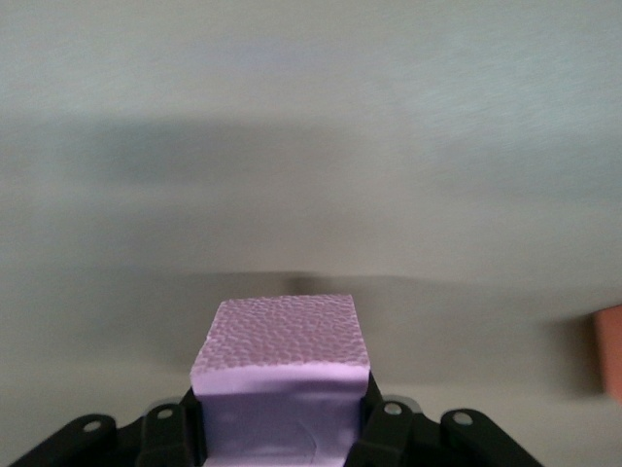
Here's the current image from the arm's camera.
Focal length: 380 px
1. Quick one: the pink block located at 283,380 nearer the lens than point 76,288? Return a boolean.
True
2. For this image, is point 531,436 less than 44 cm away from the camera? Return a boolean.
True
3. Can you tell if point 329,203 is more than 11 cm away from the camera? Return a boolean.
True
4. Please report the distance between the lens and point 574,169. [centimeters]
19.1 cm
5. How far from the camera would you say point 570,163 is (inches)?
7.5 in
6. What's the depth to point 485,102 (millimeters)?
183 mm
